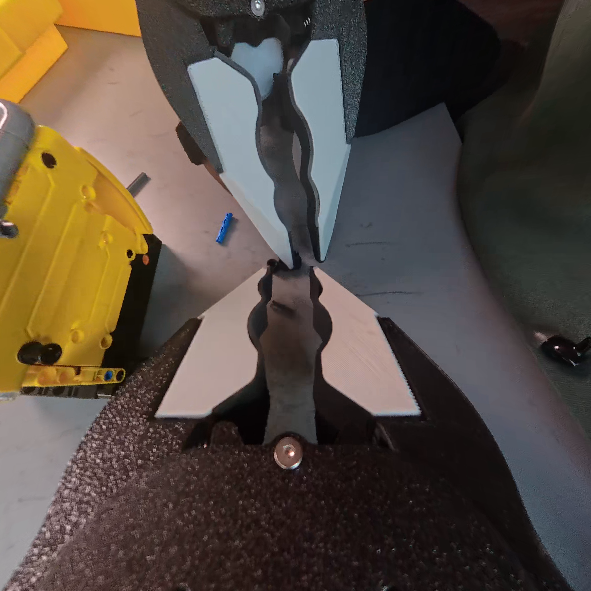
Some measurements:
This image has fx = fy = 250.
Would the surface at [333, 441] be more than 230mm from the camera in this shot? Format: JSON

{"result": false}

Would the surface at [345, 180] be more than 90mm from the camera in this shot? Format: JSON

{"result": true}

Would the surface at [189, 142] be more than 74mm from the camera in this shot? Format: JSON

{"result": true}

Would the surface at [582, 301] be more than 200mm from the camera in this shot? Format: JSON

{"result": false}

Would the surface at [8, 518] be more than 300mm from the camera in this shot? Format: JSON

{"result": false}

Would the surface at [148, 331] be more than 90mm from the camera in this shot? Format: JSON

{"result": true}

